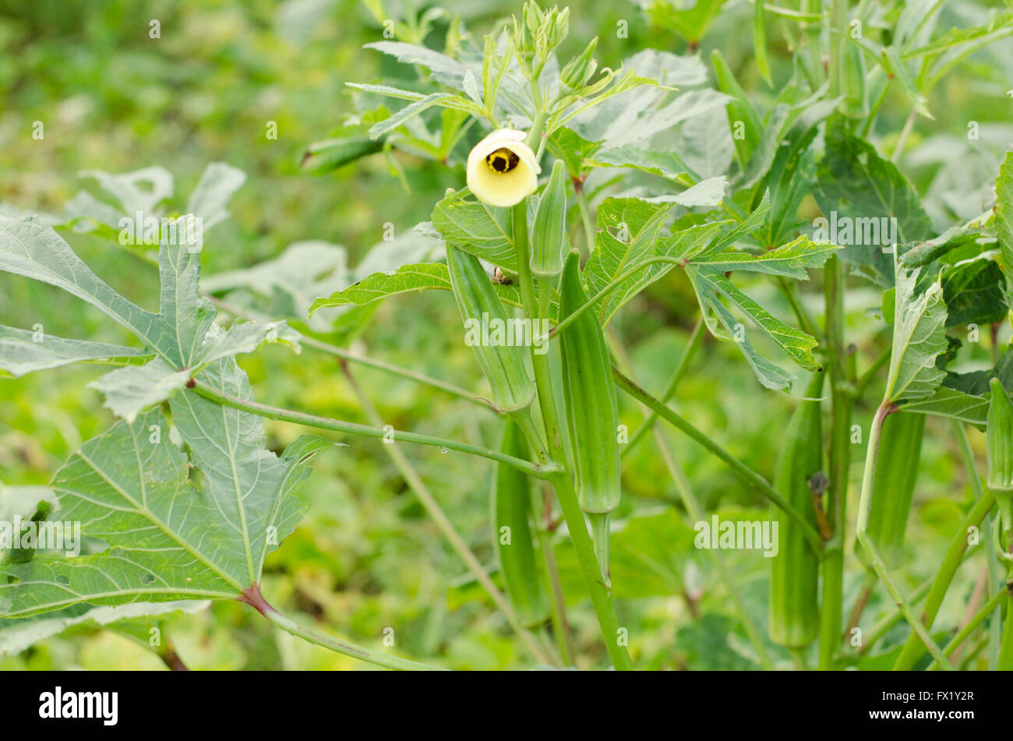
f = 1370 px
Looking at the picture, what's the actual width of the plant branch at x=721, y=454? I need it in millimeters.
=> 5
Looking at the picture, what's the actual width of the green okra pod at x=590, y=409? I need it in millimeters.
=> 26
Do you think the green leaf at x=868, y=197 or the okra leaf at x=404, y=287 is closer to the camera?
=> okra leaf
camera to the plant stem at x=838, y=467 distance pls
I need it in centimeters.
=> 84.9
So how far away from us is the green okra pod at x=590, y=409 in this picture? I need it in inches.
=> 28.1
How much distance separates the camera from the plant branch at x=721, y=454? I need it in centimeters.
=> 75.7
